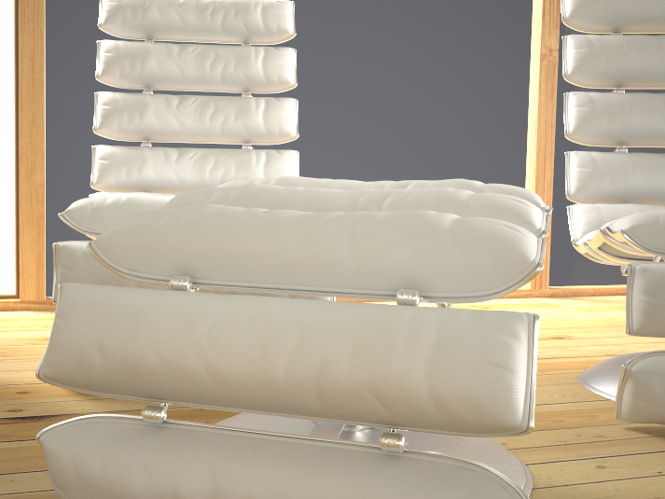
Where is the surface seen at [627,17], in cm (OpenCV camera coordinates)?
(75, -59, 213)

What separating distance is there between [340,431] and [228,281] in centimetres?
29

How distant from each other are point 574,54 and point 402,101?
0.99 m

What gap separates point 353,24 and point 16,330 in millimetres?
1548

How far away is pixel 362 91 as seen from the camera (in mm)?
2968

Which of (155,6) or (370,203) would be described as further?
(155,6)

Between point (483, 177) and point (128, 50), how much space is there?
147cm

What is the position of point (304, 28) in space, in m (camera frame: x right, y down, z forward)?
(-0.10, -0.77, 2.88)

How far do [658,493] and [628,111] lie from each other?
1107mm

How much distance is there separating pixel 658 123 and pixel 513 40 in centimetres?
124

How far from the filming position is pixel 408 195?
44.4 inches

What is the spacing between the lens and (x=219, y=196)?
46.7 inches

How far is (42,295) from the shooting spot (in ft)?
8.65

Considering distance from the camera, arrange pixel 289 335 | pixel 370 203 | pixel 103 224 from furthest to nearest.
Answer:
pixel 103 224
pixel 370 203
pixel 289 335

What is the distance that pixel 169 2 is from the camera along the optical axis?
2.34m

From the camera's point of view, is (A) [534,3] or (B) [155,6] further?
(A) [534,3]

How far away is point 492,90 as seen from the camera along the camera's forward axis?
3.14m

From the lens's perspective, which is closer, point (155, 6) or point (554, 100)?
point (155, 6)

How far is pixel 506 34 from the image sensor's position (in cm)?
314

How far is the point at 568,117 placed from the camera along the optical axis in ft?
6.82

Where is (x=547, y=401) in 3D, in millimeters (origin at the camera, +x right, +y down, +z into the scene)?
(431, 305, 1680)

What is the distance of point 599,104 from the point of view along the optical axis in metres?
2.04

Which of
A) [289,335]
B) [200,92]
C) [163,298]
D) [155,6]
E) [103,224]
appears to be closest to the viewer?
[289,335]
